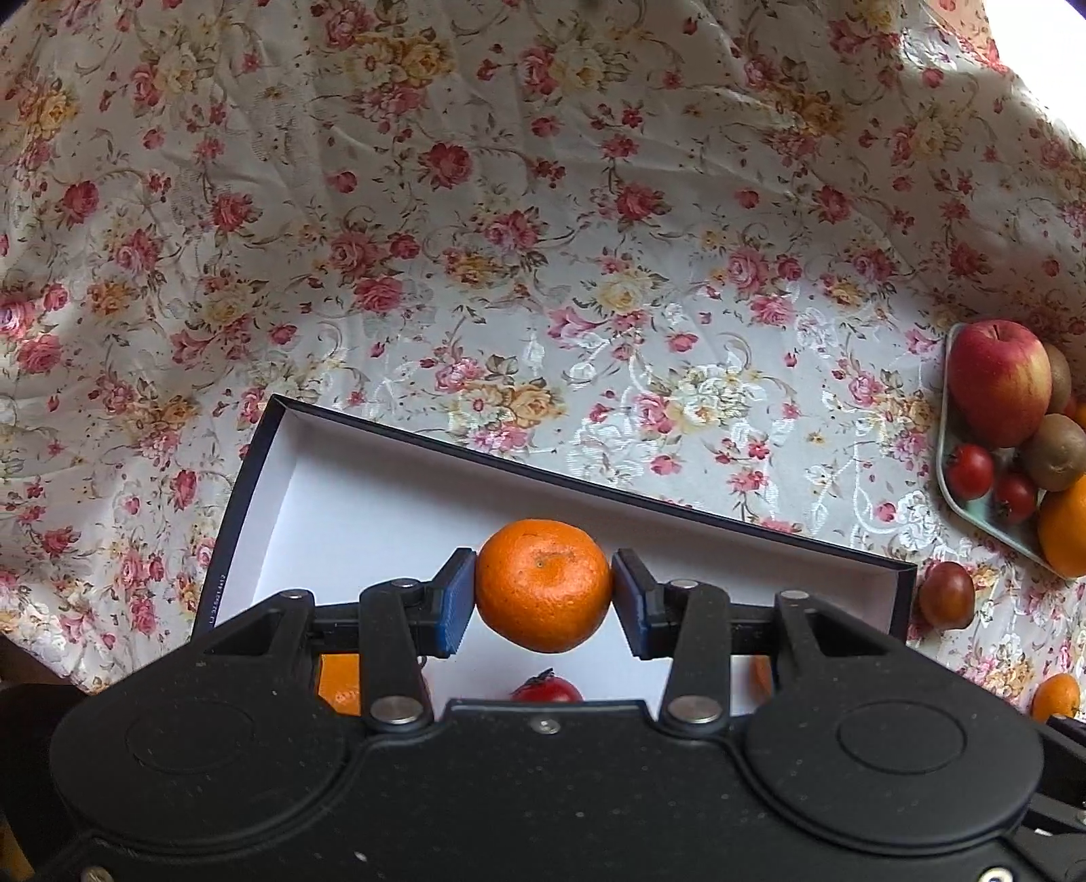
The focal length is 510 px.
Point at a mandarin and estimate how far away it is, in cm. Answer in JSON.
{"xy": [541, 574], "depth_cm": 12.7}
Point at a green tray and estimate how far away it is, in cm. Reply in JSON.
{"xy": [951, 433], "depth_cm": 24.2}
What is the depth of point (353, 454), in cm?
24.8
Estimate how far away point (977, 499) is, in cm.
22.9
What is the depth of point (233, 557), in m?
0.212
